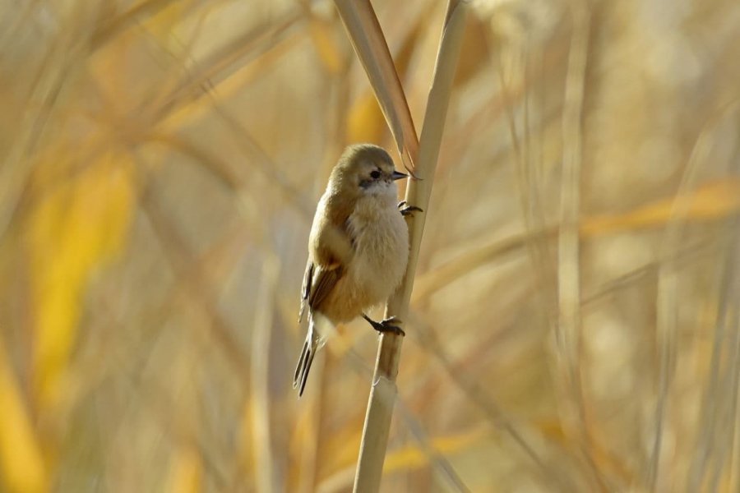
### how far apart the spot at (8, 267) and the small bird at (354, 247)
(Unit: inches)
Estimated: 4.9 in.

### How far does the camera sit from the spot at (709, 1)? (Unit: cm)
It's 50.7 cm away.

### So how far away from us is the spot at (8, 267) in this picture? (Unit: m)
Roughly 0.444 m from the viewpoint.

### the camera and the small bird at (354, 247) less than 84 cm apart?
Yes

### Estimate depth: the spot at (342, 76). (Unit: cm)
43.0 cm, roughly.

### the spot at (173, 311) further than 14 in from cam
Yes

